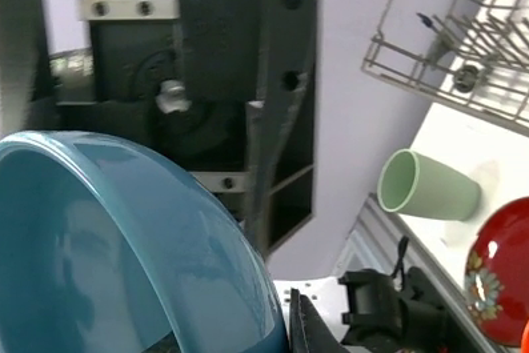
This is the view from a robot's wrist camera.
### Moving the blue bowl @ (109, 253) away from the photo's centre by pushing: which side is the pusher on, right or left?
right

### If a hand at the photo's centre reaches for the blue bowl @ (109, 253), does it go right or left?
left

